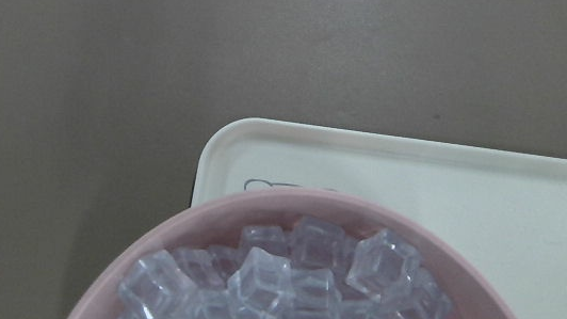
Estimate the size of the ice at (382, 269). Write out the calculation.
True span ~ 3.1 cm
Edge pixels: (372, 299), (395, 234)
Span in the image = sqrt((395 - 372)**2 + (299 - 234)**2) = 69 px
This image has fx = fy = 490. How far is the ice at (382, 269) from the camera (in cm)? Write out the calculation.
Distance from the camera = focal length * true span / span in the image = 490 * 3.1 / 69 = 22.0 cm
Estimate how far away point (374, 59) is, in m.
0.342
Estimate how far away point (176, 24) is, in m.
0.351
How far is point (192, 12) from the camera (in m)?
0.354
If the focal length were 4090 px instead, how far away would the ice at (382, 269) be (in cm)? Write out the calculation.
Distance from the camera = focal length * true span / span in the image = 4090 * 3.1 / 69 = 183.8 cm
